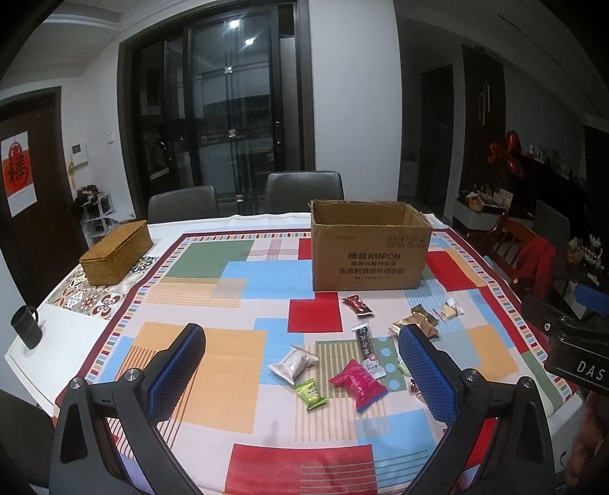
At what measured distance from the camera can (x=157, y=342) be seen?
0.359 metres

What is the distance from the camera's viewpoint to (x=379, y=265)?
43.4 centimetres

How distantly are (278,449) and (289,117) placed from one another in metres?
1.669

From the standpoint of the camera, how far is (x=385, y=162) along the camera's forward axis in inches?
55.97

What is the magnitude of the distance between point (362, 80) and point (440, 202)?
2161mm

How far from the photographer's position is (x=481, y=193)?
1930mm

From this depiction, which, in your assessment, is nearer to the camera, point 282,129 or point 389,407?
point 389,407

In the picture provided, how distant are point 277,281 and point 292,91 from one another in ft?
4.618

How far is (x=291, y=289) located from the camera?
1.612 ft

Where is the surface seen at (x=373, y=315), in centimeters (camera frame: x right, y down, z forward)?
(13.3, 10.6, 41.4)

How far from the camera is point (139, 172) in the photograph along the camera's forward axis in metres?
1.589

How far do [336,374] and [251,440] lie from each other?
157 mm

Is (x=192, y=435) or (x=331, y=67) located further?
(x=331, y=67)

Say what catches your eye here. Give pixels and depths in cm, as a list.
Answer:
- woven basket (116, 253): 51.3 cm
- silver pack (293, 363): 30.6 cm
- green pack (310, 394): 27.7 cm
- pink pack (357, 384): 26.7 cm

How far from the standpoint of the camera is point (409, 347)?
9.5 cm

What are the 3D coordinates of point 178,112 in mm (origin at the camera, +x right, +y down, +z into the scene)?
(-951, -1131, 1367)

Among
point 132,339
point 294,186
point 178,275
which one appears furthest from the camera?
point 294,186

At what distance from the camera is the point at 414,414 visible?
0.787 feet
